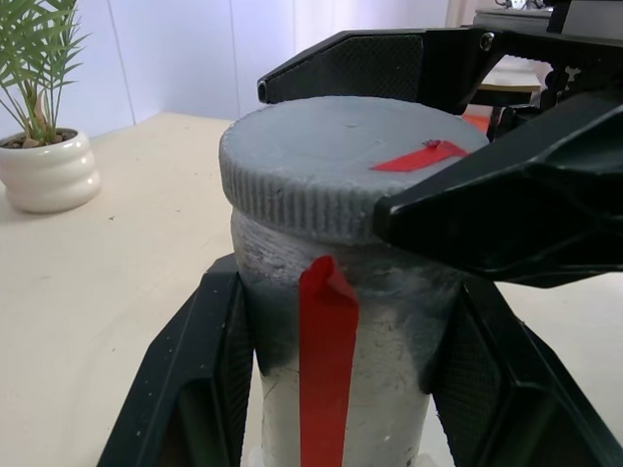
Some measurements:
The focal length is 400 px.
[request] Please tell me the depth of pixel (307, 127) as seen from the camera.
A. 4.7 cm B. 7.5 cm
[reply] B. 7.5 cm
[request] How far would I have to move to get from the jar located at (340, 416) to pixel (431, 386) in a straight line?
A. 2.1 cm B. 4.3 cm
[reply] A. 2.1 cm
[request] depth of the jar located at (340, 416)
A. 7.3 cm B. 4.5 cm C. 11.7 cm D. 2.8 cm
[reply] A. 7.3 cm
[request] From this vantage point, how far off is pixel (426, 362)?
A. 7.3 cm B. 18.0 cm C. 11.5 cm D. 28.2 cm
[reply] A. 7.3 cm
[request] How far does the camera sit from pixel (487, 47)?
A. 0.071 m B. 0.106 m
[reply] B. 0.106 m
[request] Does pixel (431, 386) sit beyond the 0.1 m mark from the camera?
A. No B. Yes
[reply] A. No
